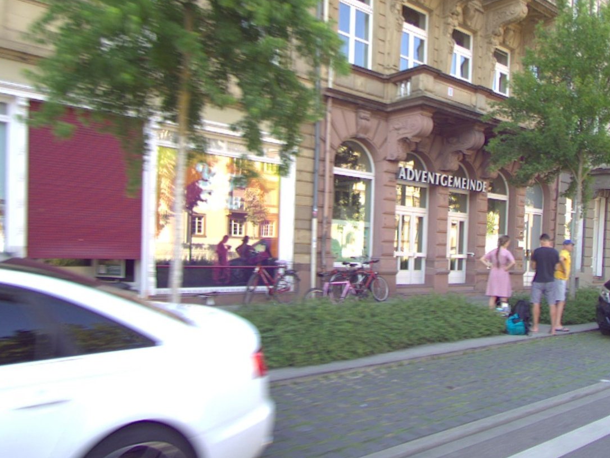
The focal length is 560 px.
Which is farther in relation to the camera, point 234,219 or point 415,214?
point 415,214

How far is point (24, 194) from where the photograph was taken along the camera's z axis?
9705 mm

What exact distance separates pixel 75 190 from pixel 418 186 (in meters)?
10.2

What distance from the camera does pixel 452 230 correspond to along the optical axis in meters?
19.0

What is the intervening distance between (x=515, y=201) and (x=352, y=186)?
6.52 metres

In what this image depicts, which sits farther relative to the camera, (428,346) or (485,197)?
(485,197)

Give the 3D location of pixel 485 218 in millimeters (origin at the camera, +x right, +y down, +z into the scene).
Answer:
(5834, -323, 17901)

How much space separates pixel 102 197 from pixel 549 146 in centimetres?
944

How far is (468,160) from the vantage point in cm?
1765

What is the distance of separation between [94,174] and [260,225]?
12.6ft

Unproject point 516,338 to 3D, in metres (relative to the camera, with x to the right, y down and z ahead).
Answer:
(3.43, 1.71, 8.85)

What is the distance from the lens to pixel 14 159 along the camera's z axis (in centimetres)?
977

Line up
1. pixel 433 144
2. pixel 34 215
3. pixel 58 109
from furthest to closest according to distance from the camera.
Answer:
1. pixel 433 144
2. pixel 34 215
3. pixel 58 109

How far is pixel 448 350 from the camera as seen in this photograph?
302 inches

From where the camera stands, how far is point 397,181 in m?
15.9

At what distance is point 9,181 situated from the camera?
975cm

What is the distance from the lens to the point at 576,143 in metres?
12.3

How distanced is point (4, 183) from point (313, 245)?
21.6 ft

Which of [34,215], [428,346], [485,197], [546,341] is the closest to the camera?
[428,346]

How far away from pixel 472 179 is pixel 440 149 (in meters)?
1.56

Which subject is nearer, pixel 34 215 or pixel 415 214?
pixel 34 215

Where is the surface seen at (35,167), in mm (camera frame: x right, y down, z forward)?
(-4707, -1029, 9983)

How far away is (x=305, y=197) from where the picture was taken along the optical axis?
44.1 ft
